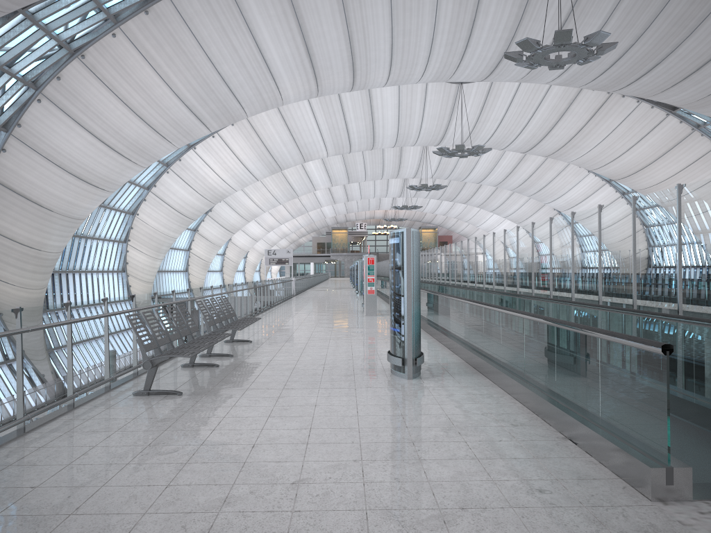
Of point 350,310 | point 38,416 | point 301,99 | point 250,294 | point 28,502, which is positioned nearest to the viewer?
point 28,502

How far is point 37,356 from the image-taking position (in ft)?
18.6

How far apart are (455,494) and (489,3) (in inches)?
1063

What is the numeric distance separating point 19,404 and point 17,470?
3.99ft

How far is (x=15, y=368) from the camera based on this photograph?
17.3ft

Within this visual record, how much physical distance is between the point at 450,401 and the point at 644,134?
1780 inches

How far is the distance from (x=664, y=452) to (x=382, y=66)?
29440mm

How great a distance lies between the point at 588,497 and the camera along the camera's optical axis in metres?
3.66

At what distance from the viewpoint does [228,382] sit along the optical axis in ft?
24.7

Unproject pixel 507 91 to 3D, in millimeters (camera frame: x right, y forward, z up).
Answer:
(10725, 43331, 12338)

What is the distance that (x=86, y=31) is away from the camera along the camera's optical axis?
79.4 ft

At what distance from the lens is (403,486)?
3.87 metres

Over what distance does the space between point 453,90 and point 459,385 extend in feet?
128

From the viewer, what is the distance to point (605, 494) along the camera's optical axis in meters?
3.70

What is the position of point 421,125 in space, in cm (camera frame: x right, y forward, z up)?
(501, 4706, 1075)

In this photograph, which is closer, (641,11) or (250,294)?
(250,294)

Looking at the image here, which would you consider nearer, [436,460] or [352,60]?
[436,460]

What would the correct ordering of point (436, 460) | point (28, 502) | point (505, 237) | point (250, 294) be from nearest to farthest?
point (28, 502) < point (436, 460) < point (505, 237) < point (250, 294)

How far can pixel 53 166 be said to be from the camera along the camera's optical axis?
28.3m

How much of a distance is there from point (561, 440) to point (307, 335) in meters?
8.54

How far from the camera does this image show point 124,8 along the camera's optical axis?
2358 cm

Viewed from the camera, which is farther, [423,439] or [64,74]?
[64,74]

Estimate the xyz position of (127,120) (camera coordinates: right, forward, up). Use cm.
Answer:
(-1052, 2839, 674)
